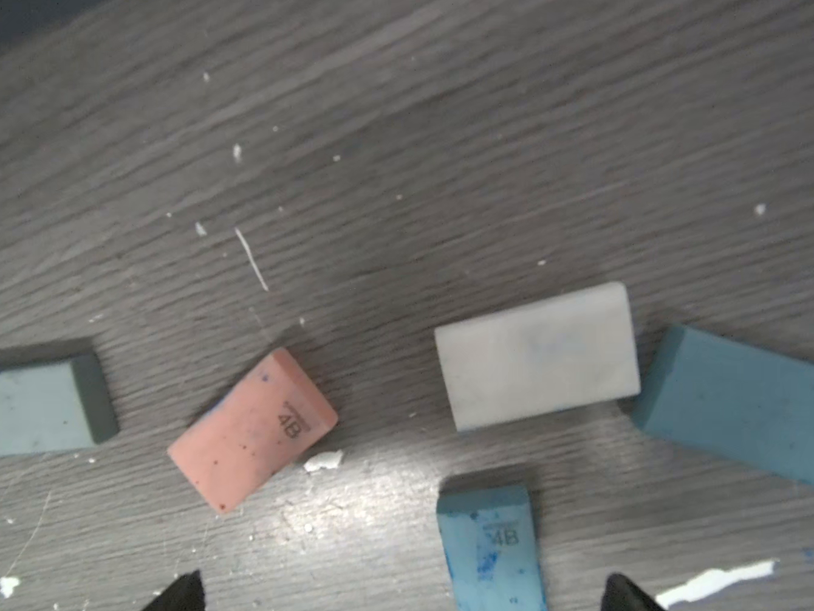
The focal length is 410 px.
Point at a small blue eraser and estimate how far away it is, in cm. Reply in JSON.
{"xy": [497, 574], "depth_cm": 11.1}
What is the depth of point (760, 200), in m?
0.090
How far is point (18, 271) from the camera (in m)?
0.123
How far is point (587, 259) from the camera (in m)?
0.098
